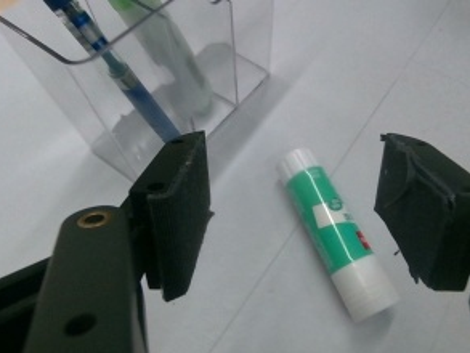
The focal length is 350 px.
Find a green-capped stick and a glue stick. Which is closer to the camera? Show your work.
Green-capped stick: at (162, 40), depth ≈ 14.6 cm
Glue stick: at (328, 230), depth ≈ 18.0 cm
Comparison: 14.6 < 18.0
Answer: green-capped stick
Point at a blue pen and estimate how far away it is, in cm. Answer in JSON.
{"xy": [124, 79], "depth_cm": 14.1}
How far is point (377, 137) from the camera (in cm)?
23.5
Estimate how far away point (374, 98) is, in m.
0.251
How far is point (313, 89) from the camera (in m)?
0.253
